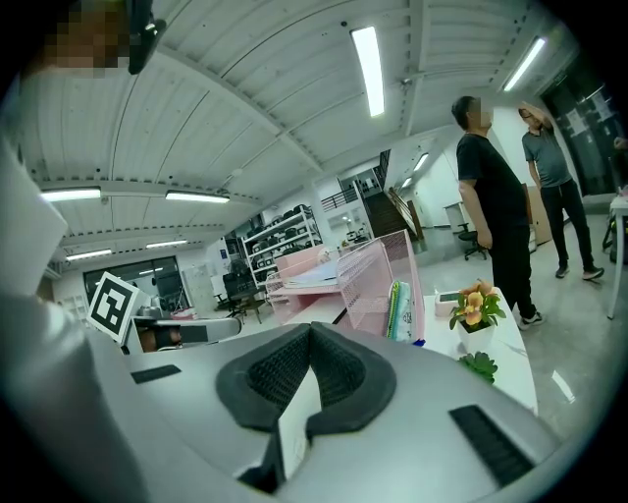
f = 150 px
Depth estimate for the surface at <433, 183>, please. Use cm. 334.2 cm
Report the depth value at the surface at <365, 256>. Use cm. 33.7 cm
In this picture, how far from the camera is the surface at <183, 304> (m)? 3.934 m
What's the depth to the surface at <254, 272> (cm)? 382.5 cm
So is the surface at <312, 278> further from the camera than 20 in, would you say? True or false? false
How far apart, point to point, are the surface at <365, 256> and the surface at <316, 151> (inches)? 119.9 in
